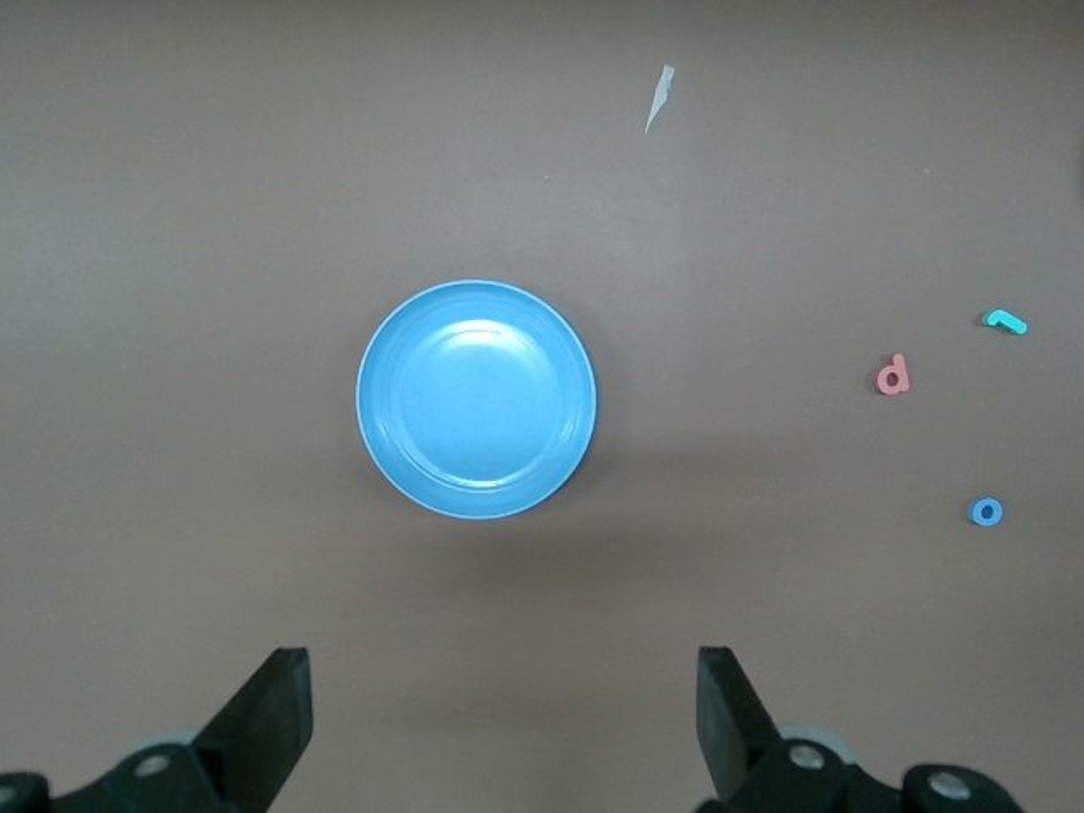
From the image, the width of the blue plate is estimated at 19.8 cm.
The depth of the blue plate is 55.8 cm.
